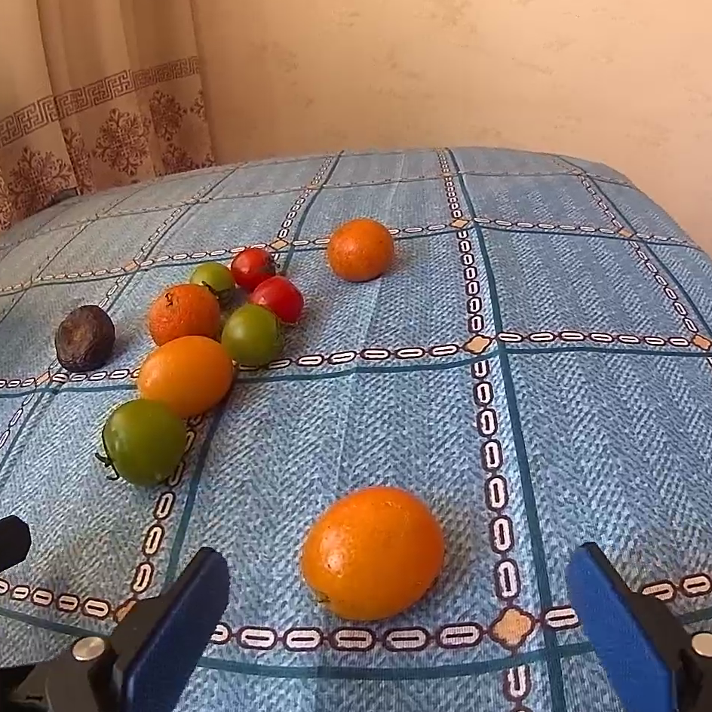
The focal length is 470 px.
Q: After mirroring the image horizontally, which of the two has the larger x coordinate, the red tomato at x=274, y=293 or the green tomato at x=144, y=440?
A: The green tomato
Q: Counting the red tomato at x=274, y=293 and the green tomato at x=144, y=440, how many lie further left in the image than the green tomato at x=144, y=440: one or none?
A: None
